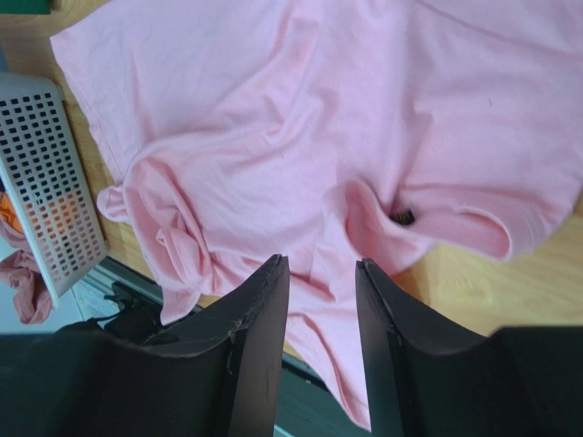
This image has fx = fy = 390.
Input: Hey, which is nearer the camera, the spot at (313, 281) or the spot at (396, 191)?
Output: The spot at (396, 191).
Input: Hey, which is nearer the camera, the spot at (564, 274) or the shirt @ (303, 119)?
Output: The spot at (564, 274).
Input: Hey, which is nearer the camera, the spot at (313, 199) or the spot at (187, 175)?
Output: The spot at (313, 199).
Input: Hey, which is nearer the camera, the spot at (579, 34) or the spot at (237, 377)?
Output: The spot at (237, 377).
